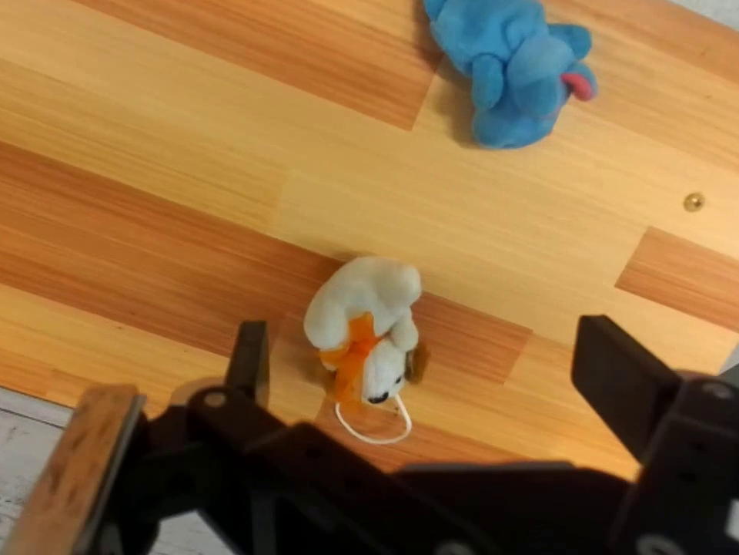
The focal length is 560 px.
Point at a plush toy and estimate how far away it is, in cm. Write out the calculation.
Location: (521, 55)
Edges: (467, 76), (584, 28)
Size in the image = sqrt((584 - 467)^2 + (76 - 28)^2) = 126 px
True size ≈ 4.4 cm
Depth = focal length * true size / size in the image = 560 * 4.4 / 126 = 19.6 cm
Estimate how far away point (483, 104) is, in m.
0.196
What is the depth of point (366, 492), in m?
0.080
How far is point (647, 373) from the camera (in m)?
0.124
